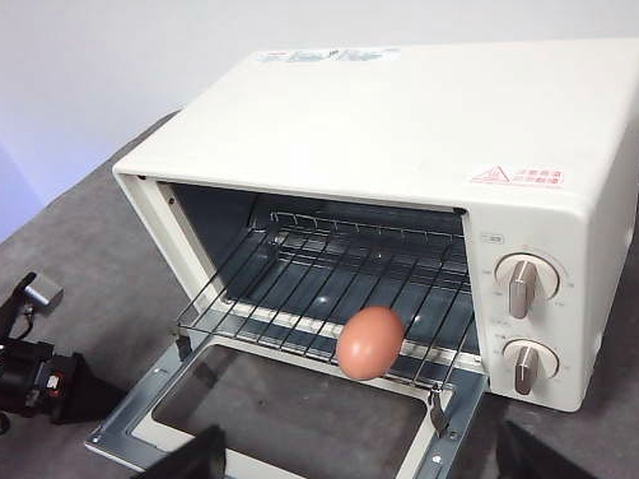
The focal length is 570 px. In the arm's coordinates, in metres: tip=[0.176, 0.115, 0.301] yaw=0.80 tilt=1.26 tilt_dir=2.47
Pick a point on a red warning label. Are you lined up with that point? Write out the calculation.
Red warning label: at (526, 176)
Spot straight below the gripper: below the image
Error right in the image ~ 0.074 m
Error up in the image ~ 0.217 m
Image right, in the arm's axes = (cos(yaw), sin(yaw)) = (cos(0.80), sin(0.80)) = (0.697, 0.717)
Image up, in the arm's axes = (-sin(yaw), cos(yaw)) = (-0.717, 0.697)
Move = error right * image right + error up * image up = 0.074 * (0.697, 0.717) + 0.217 * (-0.717, 0.697) = (-0.104, 0.204) m
New position = tip + move = (0.176, 0.115) + (-0.104, 0.204) = (0.072, 0.319) m
Length of the move = sqrt((-0.104)**2 + 0.204**2) = 0.229 m
Lined up (within 0.02 m)? 0.229 >= 0.02, so no
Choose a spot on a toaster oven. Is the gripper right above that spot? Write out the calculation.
Toaster oven: at (452, 115)
Spot straight below the gripper: below the image
Error right in the image ~ 0.043 m
Error up in the image ~ 0.306 m
Image right, in the arm's axes = (cos(yaw), sin(yaw)) = (cos(0.80), sin(0.80)) = (0.697, 0.717)
Image up, in the arm's axes = (-sin(yaw), cos(yaw)) = (-0.717, 0.697)
Move = error right * image right + error up * image up = 0.043 * (0.697, 0.717) + 0.306 * (-0.717, 0.697) = (-0.189, 0.244) m
New position = tip + move = (0.176, 0.115) + (-0.189, 0.244) = (-0.013, 0.359) m
Length of the move = sqrt((-0.189)**2 + 0.244**2) = 0.309 m
Lined up (within 0.02 m)? 0.309 >= 0.02, so no
